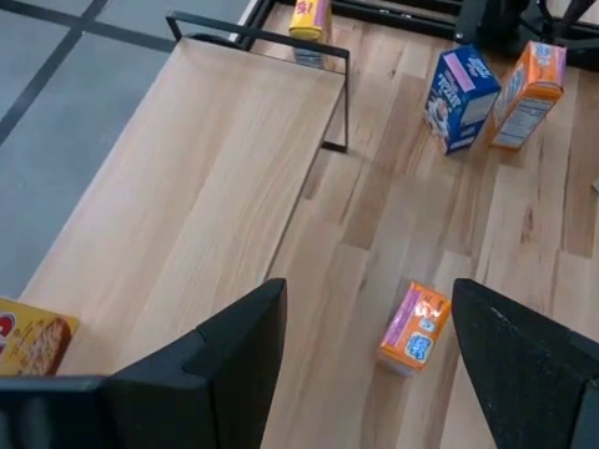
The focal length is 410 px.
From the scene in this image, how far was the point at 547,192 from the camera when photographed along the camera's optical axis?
506 millimetres

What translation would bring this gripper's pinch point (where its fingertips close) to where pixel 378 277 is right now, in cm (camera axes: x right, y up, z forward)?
(7.7, -4.5, 38.1)

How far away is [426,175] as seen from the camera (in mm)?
535

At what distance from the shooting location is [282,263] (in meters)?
0.51

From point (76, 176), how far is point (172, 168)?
1.44m

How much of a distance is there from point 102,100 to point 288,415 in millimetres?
1719

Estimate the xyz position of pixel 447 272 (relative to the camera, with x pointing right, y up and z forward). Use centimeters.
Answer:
(18.2, -5.9, 48.1)

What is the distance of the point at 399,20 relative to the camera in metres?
0.63

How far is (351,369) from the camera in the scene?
452 millimetres

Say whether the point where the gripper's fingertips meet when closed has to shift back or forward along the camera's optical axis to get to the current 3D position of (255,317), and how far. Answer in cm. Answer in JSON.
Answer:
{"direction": "back", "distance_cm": 2.7}

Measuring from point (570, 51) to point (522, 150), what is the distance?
184mm

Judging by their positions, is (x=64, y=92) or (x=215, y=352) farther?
(x=64, y=92)

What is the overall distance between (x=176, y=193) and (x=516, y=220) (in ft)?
1.34

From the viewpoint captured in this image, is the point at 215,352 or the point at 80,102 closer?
the point at 215,352

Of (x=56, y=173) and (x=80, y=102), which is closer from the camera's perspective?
(x=56, y=173)

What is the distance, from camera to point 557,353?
6.2 cm

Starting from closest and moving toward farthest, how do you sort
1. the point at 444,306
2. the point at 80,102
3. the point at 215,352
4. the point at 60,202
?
the point at 215,352 → the point at 444,306 → the point at 60,202 → the point at 80,102

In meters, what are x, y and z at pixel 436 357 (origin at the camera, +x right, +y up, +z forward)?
(0.156, -0.152, 0.446)

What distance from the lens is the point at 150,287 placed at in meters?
0.36

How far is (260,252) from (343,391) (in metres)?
0.20

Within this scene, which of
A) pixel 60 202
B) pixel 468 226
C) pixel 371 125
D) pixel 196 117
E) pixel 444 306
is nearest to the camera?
pixel 444 306

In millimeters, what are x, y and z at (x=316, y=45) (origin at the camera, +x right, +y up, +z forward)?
(17, 179, 405)

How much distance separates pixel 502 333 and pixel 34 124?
207.6cm

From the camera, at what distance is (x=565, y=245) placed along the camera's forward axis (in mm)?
477

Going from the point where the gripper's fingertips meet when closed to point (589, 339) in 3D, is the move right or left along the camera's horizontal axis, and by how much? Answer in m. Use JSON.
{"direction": "right", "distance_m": 0.031}

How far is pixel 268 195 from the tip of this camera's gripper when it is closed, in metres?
0.28

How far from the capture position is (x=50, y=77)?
6.080 feet
